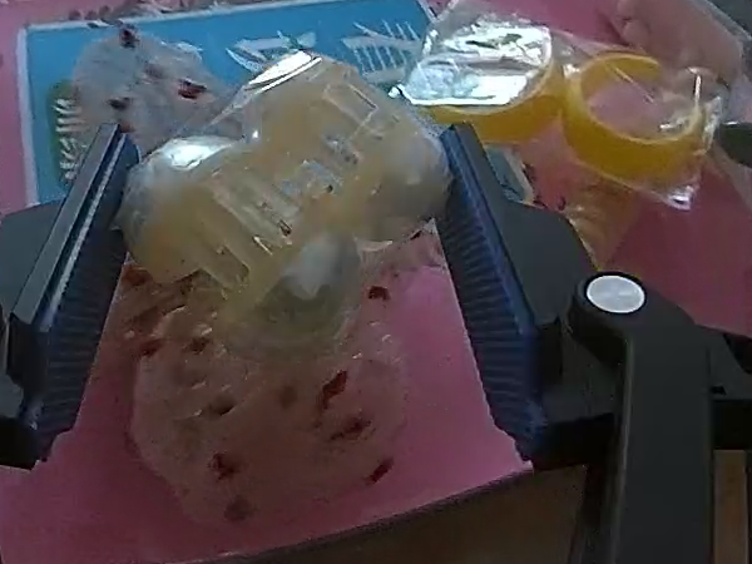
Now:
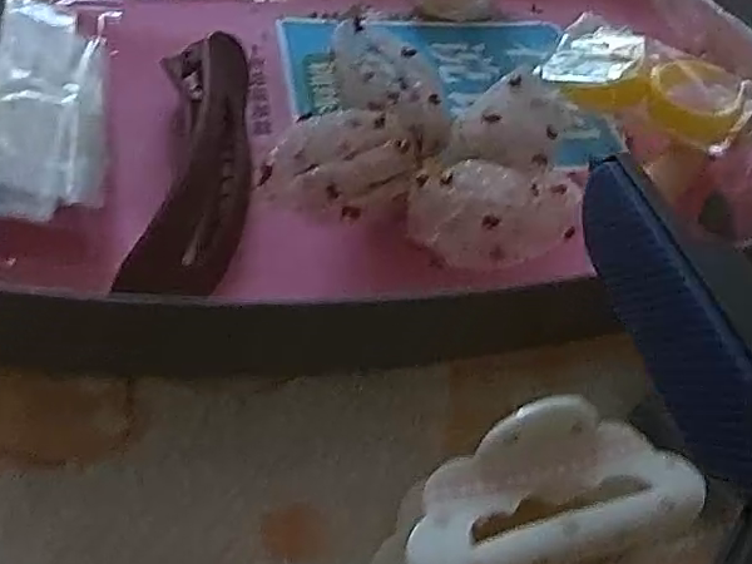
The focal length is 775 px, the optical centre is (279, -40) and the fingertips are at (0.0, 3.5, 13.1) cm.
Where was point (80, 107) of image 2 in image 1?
out of view
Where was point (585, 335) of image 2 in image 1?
[480, 508]
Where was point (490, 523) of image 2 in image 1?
out of view
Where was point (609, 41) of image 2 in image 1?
[500, 37]
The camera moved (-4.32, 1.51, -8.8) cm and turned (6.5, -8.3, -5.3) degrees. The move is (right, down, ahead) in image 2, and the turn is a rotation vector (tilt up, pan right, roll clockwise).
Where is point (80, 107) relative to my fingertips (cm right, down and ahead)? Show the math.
In image 1: out of view, so can't triangulate
Depth by eye ≈ 22.1 cm
Right of the camera ≈ -5.9 cm
Down from the camera ≈ 4.4 cm
Offset = (right, down, depth) − fingertips = (-5.9, 4.4, 22.1) − (0.0, 3.5, 13.1) = (-5.9, 0.9, 9.0) cm
Between the fingers? no
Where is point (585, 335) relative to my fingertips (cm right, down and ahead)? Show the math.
In image 1: (480, 508)
Lens distortion: too large to triangulate
Depth by eye ≈ 18.7 cm
Right of the camera ≈ 8.6 cm
Down from the camera ≈ 10.6 cm
Offset = (right, down, depth) − fingertips = (8.6, 10.6, 18.7) − (0.0, 3.5, 13.1) = (8.6, 7.1, 5.6) cm
Between the fingers? no
